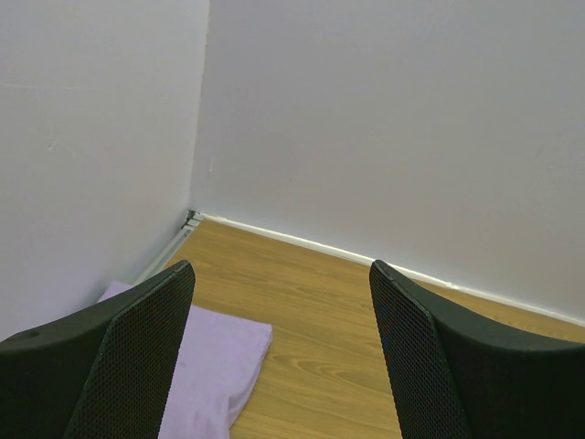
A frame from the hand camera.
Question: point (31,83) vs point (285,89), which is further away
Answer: point (285,89)

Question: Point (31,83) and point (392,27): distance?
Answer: 54.1cm

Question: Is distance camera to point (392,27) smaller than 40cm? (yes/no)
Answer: no

